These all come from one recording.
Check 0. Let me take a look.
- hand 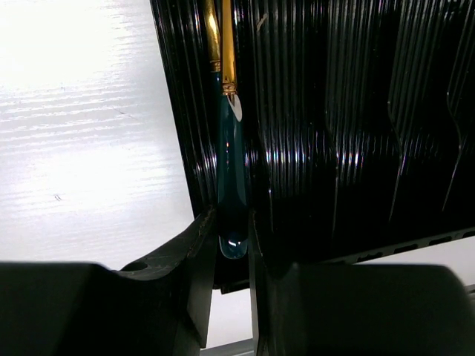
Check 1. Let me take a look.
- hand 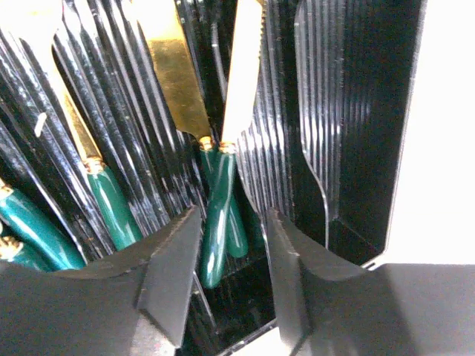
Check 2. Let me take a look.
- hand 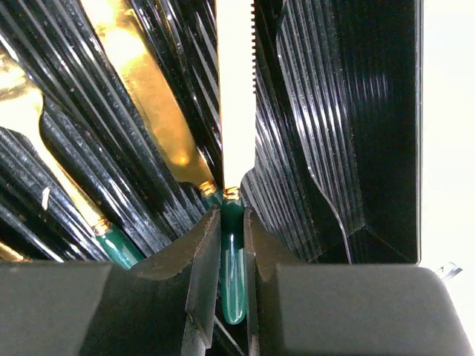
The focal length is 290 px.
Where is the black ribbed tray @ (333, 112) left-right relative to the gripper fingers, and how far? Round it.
6 cm to the right.

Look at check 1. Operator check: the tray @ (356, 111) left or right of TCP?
Right.

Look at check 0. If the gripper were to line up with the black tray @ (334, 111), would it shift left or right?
Right.

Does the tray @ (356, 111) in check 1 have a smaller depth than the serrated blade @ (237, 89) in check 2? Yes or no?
No.

